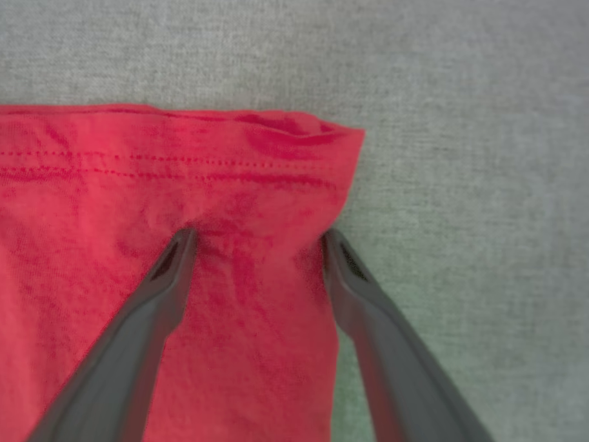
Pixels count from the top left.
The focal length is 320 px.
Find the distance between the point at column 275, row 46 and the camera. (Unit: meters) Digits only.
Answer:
0.118
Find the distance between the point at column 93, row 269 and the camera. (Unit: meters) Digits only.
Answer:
0.117
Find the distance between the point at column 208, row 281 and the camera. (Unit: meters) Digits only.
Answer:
0.118
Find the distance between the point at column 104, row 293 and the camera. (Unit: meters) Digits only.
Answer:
0.116
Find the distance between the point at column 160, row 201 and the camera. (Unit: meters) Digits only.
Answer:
0.110
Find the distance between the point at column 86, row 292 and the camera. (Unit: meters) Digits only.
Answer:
0.116
